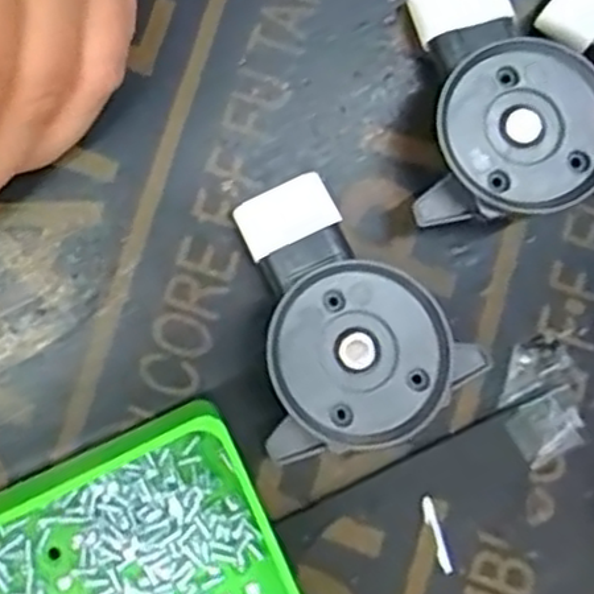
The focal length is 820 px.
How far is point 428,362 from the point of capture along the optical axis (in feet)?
0.684

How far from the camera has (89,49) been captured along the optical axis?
189 millimetres

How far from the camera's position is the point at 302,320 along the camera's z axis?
0.206m

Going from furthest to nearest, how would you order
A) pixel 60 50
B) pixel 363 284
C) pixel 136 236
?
pixel 136 236 → pixel 363 284 → pixel 60 50

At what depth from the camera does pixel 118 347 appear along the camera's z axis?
0.229m

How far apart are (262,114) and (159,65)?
3.3cm

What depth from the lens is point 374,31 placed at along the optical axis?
22.9 cm

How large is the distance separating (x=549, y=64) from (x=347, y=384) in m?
0.094

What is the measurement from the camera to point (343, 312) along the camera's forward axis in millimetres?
208

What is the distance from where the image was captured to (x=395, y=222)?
23.4 cm

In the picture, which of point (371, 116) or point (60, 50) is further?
point (371, 116)

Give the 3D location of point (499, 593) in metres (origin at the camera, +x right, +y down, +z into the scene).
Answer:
(0.051, 0.074, 0.243)

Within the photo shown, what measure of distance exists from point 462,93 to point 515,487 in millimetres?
106

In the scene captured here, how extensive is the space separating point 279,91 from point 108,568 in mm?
132

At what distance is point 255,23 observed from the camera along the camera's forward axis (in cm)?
22.6

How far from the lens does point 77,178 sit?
22.5cm

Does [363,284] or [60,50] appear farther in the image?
[363,284]

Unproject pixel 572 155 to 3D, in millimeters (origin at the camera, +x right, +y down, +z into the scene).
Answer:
(67, -36, 211)

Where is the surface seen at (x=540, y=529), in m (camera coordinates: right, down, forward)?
(0.062, 0.058, 0.244)

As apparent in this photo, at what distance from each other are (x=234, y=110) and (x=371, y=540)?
0.121m

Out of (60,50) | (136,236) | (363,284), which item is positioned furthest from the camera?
(136,236)

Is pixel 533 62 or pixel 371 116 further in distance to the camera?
pixel 371 116
